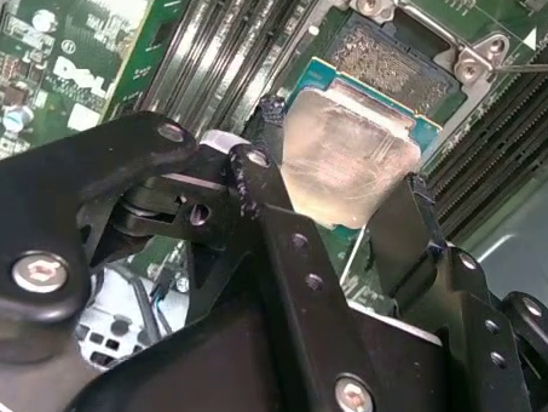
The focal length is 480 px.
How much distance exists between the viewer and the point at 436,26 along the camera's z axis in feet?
0.539

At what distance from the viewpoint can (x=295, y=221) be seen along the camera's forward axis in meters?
0.093

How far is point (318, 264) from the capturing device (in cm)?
8.4

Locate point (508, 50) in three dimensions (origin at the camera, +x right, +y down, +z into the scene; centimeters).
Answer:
(8.9, -5.9, 17.5)

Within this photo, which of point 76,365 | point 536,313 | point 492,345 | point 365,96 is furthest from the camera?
point 365,96

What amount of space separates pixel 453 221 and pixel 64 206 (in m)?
0.187

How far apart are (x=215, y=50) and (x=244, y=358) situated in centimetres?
13.9

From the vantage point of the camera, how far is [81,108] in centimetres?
20.3

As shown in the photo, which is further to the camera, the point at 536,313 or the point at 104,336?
the point at 104,336

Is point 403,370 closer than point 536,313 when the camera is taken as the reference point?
Yes

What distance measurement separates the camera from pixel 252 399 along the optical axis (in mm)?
63

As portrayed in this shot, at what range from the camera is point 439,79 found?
180 mm

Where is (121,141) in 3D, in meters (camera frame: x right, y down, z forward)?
(-0.030, -0.013, 0.095)

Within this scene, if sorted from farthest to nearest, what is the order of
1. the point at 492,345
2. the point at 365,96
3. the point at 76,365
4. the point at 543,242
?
1. the point at 543,242
2. the point at 365,96
3. the point at 492,345
4. the point at 76,365

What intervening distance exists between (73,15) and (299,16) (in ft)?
0.276

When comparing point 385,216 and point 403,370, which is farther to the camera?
point 385,216

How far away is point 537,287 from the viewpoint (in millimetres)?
190

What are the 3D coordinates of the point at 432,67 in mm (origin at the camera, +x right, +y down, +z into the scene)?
(60, -53, 177)

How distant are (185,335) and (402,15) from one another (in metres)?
0.144

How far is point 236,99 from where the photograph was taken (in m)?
0.194

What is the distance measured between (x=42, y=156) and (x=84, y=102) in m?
0.131

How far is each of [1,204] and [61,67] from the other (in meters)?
0.143

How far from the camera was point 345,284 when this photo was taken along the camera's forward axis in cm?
25.3
